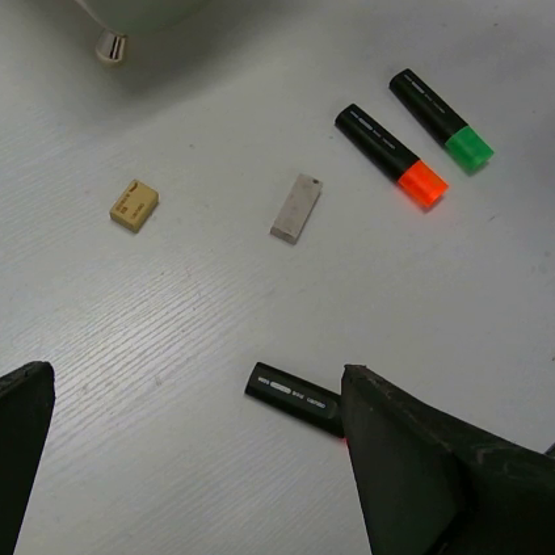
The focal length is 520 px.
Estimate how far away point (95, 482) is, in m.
0.328
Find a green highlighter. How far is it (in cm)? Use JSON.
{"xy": [442, 122], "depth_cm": 42.6}
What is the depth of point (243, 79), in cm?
43.1
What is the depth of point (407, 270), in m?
0.397
